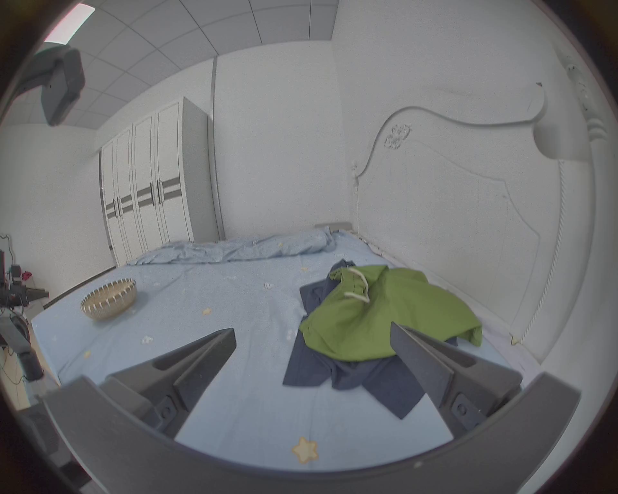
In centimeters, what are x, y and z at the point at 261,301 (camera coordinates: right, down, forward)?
(-14.7, 16.8, 49.7)

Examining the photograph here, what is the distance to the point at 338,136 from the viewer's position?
5.429 feet

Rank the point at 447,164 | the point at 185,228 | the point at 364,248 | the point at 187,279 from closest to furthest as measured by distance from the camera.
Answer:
the point at 447,164 < the point at 187,279 < the point at 364,248 < the point at 185,228

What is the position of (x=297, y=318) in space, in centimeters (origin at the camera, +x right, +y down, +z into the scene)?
(-2.8, 18.5, 41.0)

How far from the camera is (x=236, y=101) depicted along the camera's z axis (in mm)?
1483

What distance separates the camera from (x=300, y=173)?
1.769 metres

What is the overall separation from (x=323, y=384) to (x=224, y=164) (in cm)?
216.6

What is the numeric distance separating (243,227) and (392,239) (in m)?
1.670

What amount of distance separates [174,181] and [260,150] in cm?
96.9

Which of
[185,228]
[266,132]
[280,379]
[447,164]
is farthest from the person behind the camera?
[266,132]

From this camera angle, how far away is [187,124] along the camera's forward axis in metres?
1.182

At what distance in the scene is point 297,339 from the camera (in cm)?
33.8

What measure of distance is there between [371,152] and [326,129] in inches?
44.16

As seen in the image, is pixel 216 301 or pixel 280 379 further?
pixel 216 301

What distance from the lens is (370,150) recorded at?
85.2cm

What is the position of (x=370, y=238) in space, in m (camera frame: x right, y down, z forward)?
(0.412, -0.059, 1.049)

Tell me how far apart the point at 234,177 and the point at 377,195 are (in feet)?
5.306

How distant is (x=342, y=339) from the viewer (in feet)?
0.938

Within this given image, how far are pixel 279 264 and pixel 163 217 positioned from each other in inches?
58.57

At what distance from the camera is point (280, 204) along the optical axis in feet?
6.082

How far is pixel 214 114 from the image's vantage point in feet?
4.950

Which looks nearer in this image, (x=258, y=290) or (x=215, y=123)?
(x=258, y=290)
